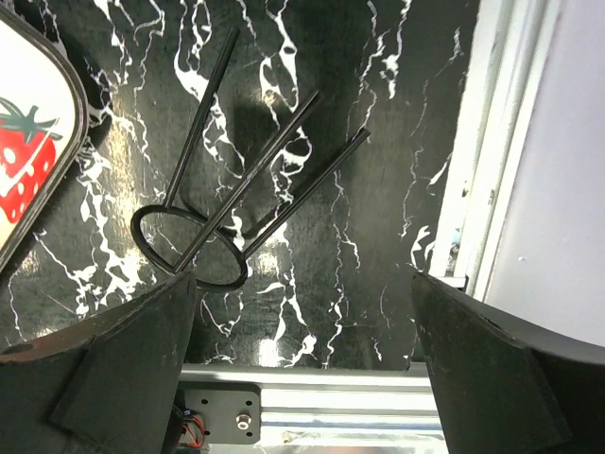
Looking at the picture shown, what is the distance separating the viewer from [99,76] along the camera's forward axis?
0.786 feet

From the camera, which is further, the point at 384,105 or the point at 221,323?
the point at 221,323

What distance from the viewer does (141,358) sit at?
9.9 cm

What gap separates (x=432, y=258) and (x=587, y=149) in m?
0.124

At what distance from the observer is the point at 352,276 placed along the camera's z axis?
299 millimetres

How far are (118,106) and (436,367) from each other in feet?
0.809

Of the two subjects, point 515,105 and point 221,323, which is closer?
point 515,105

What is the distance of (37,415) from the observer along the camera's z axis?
0.062 metres

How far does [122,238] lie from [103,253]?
0.85 inches

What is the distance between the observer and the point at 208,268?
0.294 meters

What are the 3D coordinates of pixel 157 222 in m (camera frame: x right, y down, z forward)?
(-0.112, -0.006, 0.279)

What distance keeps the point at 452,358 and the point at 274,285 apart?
206 millimetres

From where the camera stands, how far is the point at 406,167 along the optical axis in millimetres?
266

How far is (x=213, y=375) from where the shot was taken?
0.335 m

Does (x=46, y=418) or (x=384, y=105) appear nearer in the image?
(x=46, y=418)

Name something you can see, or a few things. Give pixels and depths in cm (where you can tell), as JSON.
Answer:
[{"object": "black wire ring stand", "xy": [218, 217]}, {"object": "metal rail", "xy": [311, 397], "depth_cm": 34.7}]

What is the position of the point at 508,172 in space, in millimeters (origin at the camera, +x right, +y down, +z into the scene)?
(147, -43, 268)

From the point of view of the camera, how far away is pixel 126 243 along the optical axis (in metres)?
0.285
